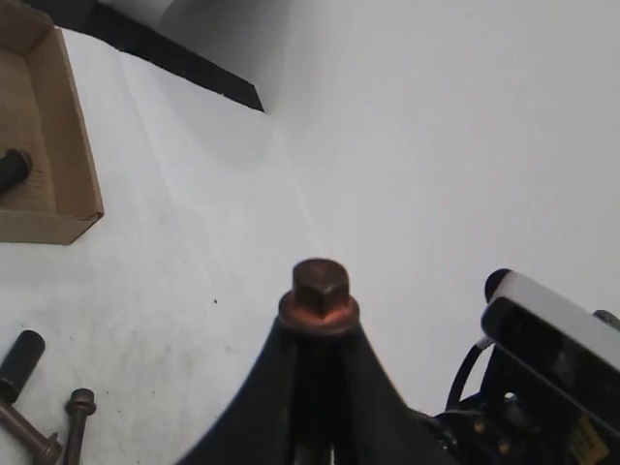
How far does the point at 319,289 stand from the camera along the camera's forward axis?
94mm

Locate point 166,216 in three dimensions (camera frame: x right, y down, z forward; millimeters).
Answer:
(-136, 4, 451)

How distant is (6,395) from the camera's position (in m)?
0.256

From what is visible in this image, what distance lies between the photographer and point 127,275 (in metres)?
0.380

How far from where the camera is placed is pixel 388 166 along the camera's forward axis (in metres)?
0.639

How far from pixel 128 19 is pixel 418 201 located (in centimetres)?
41.7

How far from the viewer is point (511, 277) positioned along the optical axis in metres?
0.215

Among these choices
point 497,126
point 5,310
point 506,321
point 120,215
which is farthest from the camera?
point 497,126

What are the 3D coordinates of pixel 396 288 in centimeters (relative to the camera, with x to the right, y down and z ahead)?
(11.2, 9.9, 62.2)

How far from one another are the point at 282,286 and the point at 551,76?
38.0cm

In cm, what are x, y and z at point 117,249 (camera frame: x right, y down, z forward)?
(-15.4, 3.0, 38.5)

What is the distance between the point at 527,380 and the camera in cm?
21.1

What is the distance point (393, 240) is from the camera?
24.72 inches

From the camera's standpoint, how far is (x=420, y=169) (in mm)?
614

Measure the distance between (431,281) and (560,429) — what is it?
396 mm

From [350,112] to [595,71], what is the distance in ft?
0.972

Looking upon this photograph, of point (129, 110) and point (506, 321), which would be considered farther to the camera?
point (129, 110)

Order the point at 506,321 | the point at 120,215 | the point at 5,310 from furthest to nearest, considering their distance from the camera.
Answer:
the point at 120,215
the point at 5,310
the point at 506,321

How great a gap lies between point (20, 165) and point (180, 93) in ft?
0.918

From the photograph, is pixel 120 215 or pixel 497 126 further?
pixel 497 126

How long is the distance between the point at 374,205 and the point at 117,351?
0.393 m

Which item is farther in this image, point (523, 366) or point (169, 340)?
point (169, 340)

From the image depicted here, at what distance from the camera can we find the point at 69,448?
0.888 feet
